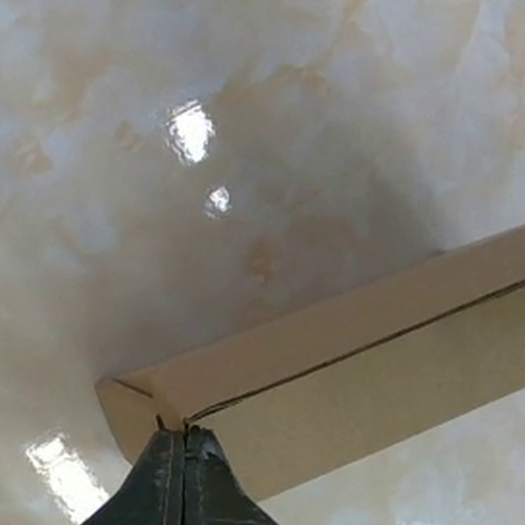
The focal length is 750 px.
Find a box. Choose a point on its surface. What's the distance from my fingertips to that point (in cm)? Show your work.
Where the fingertips would meet: at (185, 450), depth ≈ 14.9 cm
Box: at (422, 341), depth ≈ 16.8 cm
Ahead = object depth - fingertip depth = 16.8 - 14.9 = 1.9 cm
Right of the fingertips ≈ 5.3 cm
Down from the fingertips ≈ -2.2 cm
Total distance = √(ahead² + right² + down²) = √(1.9² + 5.3² + (-2.2)²) = 6.0 cm
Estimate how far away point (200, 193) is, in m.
0.24
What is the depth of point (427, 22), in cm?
25.0
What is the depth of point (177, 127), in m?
0.23
